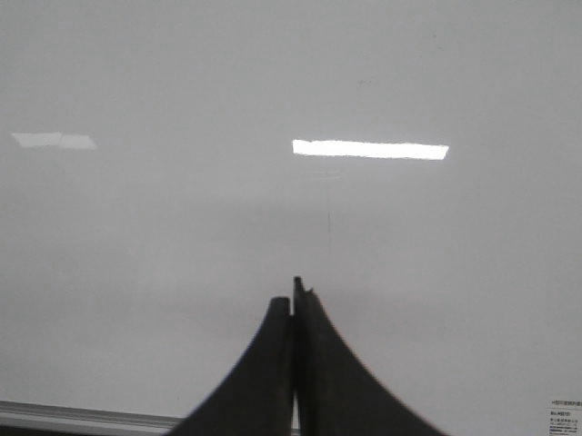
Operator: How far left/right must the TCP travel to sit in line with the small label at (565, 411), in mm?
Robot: Looks like 186 mm right.
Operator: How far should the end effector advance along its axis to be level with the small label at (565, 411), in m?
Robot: About 0.14 m along the axis.
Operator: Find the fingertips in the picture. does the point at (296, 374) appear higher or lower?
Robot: In the picture, the point at (296, 374) appears lower than the fingertips.
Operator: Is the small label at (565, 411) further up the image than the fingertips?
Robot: No.
